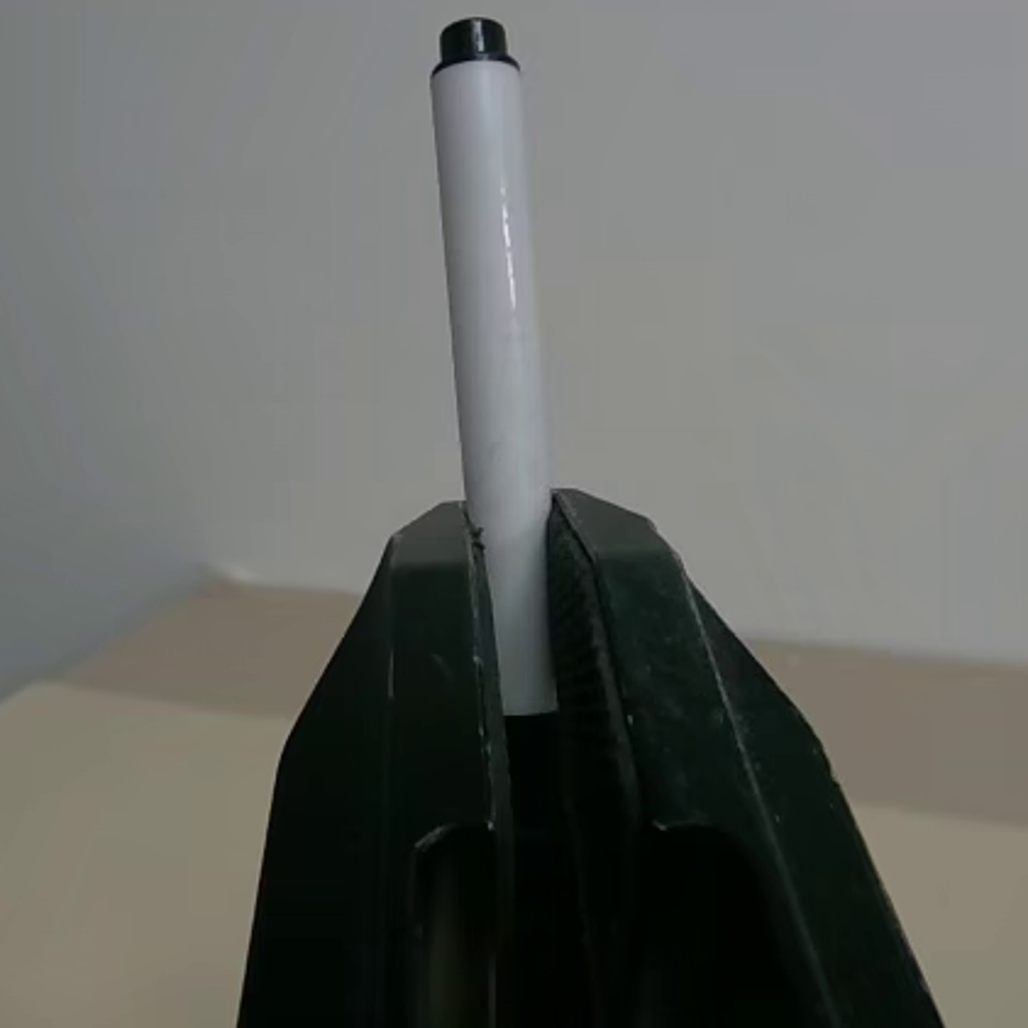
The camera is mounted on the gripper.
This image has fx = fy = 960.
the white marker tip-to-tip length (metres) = 0.066
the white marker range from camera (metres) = 0.091
